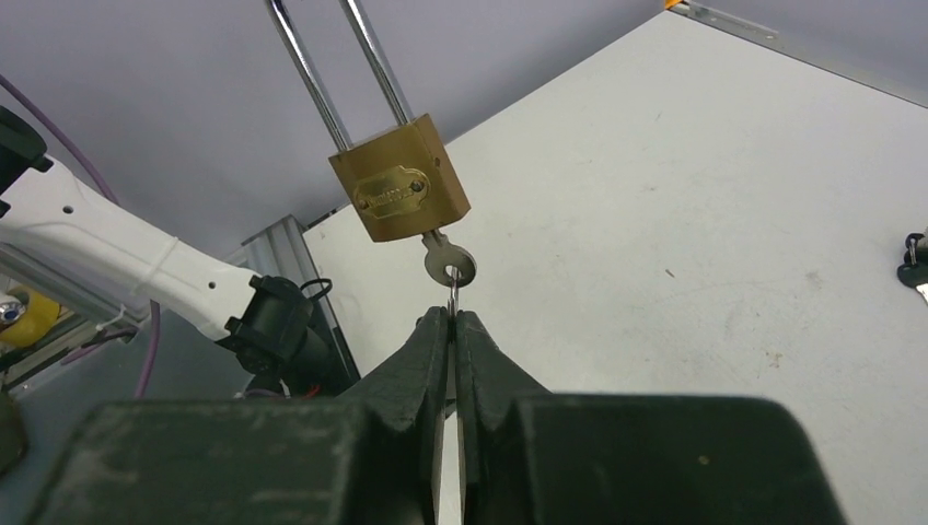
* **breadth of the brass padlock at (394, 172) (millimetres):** 26
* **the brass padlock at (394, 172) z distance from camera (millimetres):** 112
